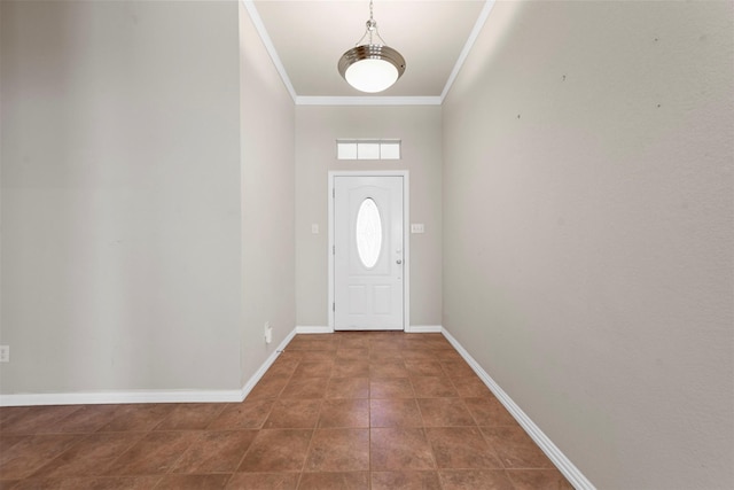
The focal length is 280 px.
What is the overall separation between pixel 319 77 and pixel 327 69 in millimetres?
189

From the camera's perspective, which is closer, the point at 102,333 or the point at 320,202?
the point at 102,333

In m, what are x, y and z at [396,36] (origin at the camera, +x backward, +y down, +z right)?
(-2.55, -1.89, 0.26)

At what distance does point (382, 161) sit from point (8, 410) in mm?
3877

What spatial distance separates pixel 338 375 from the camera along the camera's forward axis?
8.07ft

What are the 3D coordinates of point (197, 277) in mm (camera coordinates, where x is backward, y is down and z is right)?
(-2059, 234, -1232)

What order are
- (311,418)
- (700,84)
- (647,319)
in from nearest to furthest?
(700,84)
(647,319)
(311,418)

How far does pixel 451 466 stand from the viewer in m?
1.45

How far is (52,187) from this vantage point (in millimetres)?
2029

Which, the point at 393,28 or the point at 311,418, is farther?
the point at 393,28

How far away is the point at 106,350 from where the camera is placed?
6.69ft

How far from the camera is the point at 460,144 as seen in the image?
2.94 metres

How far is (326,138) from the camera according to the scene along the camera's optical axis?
3.62 meters

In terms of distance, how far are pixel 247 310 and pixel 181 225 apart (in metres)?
0.78

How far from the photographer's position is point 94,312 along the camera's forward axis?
203 centimetres

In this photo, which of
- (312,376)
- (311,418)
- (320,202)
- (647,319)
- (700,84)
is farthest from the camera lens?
(320,202)

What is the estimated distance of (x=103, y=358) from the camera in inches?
80.3

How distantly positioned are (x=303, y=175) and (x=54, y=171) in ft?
7.15

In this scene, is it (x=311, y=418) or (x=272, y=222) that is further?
(x=272, y=222)

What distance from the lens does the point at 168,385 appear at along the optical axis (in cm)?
206

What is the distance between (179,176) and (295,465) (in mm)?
2005

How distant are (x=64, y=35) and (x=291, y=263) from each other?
2.58 metres

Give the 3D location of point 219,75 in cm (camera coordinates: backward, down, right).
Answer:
(-205, -123, -107)
